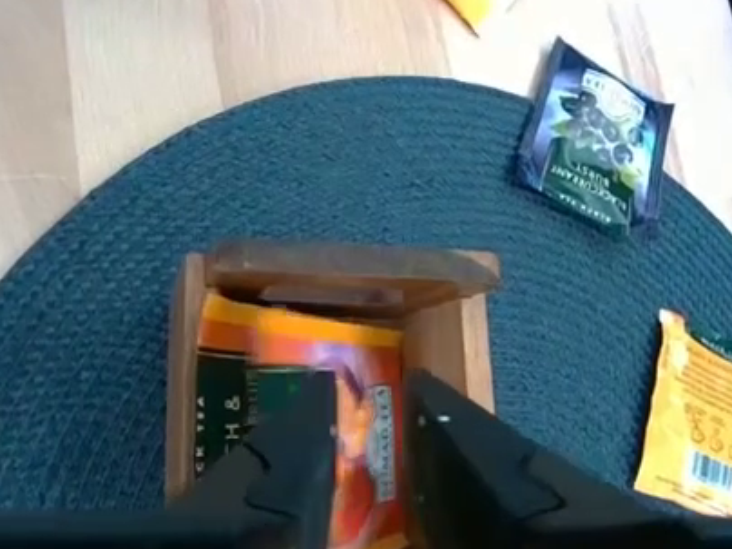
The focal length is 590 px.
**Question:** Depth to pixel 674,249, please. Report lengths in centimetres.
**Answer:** 26.9 centimeters

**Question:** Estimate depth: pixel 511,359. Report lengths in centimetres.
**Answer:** 22.6 centimeters

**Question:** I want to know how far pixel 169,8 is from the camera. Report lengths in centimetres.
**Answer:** 19.8 centimeters

